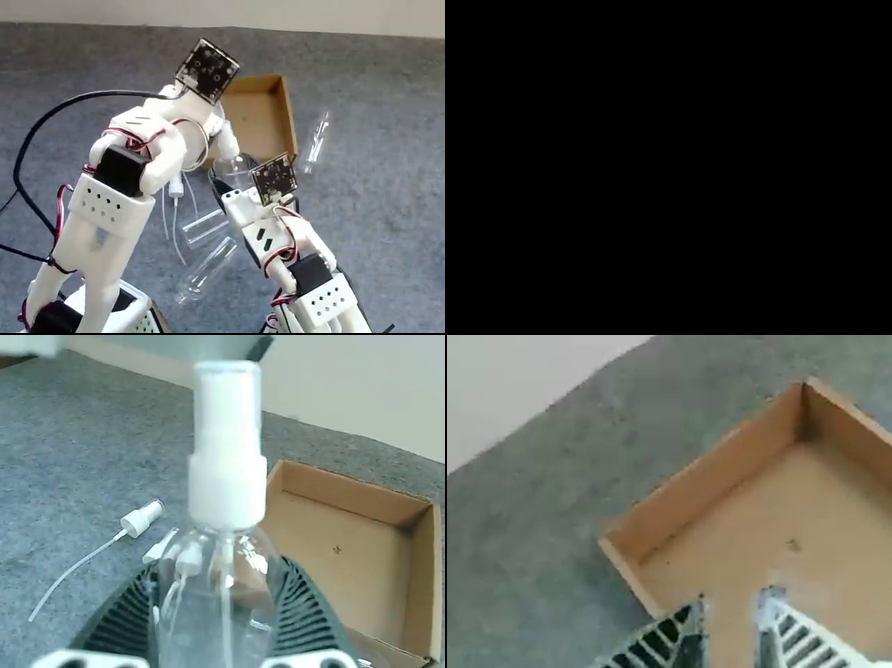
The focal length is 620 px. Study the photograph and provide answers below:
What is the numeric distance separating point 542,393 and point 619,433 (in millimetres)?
79

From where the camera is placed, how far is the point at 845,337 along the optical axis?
42.6cm

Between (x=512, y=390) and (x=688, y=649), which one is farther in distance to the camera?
(x=512, y=390)

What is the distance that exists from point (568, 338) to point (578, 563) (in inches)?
6.80

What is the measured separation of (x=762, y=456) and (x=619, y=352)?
164mm

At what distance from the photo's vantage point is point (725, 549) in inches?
14.34

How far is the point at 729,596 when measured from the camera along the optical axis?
34.7 centimetres

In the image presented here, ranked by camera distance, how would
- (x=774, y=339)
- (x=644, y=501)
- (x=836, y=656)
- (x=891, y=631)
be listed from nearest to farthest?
(x=836, y=656), (x=891, y=631), (x=644, y=501), (x=774, y=339)

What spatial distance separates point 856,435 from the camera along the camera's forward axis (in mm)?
332

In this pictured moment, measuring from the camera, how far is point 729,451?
37.1 centimetres

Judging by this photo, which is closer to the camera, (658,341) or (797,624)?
(797,624)

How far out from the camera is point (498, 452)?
47.0 centimetres

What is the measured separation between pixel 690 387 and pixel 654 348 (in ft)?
0.188

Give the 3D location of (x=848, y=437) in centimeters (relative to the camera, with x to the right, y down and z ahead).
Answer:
(9.9, -3.6, 33.9)

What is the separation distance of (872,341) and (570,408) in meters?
0.221

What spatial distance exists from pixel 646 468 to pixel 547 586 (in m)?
0.099

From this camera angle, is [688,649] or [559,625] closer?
[688,649]

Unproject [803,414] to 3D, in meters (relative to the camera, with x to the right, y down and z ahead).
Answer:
(0.081, -0.053, 0.373)

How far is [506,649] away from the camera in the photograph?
0.377m

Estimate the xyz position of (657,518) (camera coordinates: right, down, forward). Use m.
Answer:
(-0.007, 0.010, 0.369)

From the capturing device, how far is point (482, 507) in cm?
44.5

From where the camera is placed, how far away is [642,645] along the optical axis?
113mm

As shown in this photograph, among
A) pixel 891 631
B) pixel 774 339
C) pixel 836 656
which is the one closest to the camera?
pixel 836 656
